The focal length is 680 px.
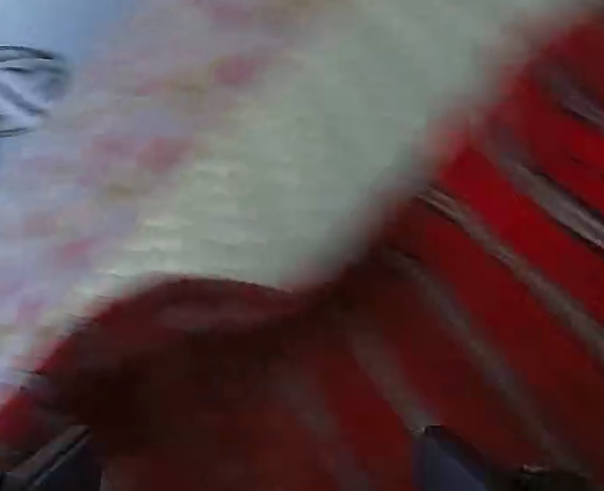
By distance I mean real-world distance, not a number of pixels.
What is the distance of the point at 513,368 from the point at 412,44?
15.9cm

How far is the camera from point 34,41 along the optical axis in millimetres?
1760

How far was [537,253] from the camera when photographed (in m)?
0.168

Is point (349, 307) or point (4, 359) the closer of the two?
point (349, 307)

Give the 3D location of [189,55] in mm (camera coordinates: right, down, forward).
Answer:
(-86, -148, 508)

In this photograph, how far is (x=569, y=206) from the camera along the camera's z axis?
0.168 meters

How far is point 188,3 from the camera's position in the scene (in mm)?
622

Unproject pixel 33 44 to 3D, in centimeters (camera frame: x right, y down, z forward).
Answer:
(-75.6, -58.3, 176.4)

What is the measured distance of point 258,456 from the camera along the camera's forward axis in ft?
0.672

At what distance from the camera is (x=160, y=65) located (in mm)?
561

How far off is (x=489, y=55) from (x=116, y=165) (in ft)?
1.118

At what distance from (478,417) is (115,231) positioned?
1.017 ft

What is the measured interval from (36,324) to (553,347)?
1.279 feet

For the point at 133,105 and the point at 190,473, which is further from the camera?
the point at 133,105

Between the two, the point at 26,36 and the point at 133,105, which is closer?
the point at 133,105

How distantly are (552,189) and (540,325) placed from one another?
0.041 meters

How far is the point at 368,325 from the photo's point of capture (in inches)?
7.98

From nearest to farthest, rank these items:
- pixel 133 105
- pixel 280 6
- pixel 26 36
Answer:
pixel 280 6 < pixel 133 105 < pixel 26 36

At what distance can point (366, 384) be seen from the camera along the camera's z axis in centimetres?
18.9

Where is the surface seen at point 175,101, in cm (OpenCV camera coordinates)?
(-9.0, -10.4, 47.3)

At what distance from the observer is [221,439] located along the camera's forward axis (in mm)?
222

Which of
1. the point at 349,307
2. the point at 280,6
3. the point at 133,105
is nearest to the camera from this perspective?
the point at 349,307

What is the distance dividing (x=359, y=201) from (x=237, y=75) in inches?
7.76
